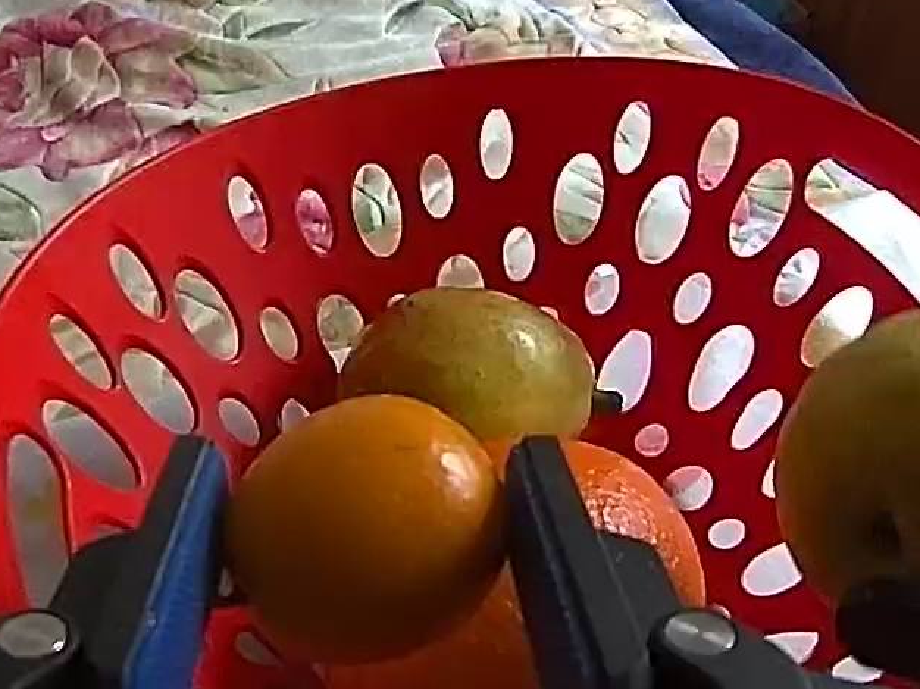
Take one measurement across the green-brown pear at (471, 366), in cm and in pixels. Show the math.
True size ≈ 6.1 cm
Opposite edges: (368, 327), (591, 411)
Apparent size = √((591 − 368)² + (411 − 327)²) = 238 px
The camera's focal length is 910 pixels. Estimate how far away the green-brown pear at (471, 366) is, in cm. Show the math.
Distance = focal length × true size ÷ apparent size = 910 × 6.1 ÷ 238 = 23.3 cm
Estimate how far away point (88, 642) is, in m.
0.075
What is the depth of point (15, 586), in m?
0.125
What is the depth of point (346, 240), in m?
0.259
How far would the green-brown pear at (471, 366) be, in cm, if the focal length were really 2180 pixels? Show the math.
Distance = focal length × true size ÷ apparent size = 2180 × 6.1 ÷ 238 = 55.9 cm
